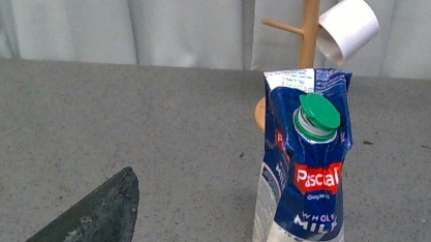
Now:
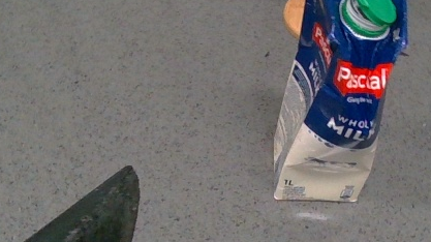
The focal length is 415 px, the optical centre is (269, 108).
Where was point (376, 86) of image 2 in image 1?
[331, 183]
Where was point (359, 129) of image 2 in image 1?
[321, 223]
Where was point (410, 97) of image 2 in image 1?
[378, 183]
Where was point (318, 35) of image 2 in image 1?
[280, 140]
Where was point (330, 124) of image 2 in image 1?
[296, 220]
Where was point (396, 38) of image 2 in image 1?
[343, 140]
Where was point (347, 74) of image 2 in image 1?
[304, 175]
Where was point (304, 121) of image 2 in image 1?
[274, 219]
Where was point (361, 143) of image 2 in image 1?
[325, 235]
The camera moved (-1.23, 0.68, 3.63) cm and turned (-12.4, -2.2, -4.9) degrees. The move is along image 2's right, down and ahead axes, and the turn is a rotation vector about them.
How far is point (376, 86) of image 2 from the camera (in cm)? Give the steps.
Same point in image 1: (331, 183)
Lens distortion: small
Without the rotation = (331, 183) rotated by (12.4, 2.2, 4.9) degrees = (343, 98)
Shift in x = 343 - 376 = -33 px
Pixels from centre = 343 - 269 = 74 px
Depth = (focal length * move right - pixels from centre * move ahead) / shift = (415 * (-1.23) - 74 * 3.63) / (-33) = (-510.45 - 268.62) / (-33) = -779.07 / (-33) = 23.6 cm
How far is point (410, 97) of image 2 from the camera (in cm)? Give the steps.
Same point in image 1: (378, 183)
Lens distortion: small
Without the rotation = (378, 183) rotated by (12.4, 2.2, 4.9) degrees = (390, 102)
Shift in x = 390 - 410 = -20 px
Pixels from centre = 390 - 269 = 121 px
Depth = (focal length * move right - pixels from centre * move ahead) / shift = (415 * (-1.23) - 121 * 3.63) / (-20) = (-510.45 - 439.23) / (-20) = -949.68 / (-20) = 47.5 cm
